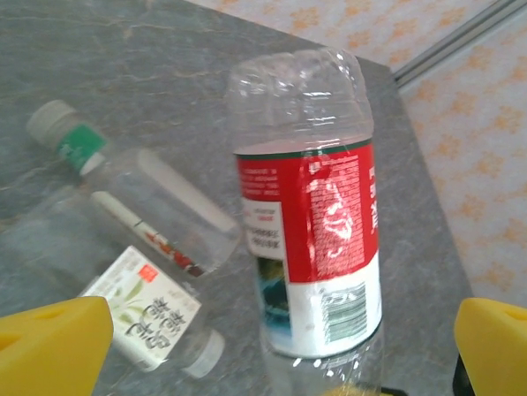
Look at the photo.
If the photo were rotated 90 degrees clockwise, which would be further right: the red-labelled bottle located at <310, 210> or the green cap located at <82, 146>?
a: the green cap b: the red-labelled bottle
a
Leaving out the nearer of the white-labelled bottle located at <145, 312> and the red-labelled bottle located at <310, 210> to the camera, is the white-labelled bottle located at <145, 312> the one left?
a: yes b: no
a
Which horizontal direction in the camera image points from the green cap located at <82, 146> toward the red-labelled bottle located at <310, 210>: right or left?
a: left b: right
b
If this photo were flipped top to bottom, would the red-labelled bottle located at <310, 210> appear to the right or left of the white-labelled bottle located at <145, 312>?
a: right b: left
a
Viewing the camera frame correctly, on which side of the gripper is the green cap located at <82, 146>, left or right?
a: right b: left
b
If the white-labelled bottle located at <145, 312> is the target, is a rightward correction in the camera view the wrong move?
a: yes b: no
a
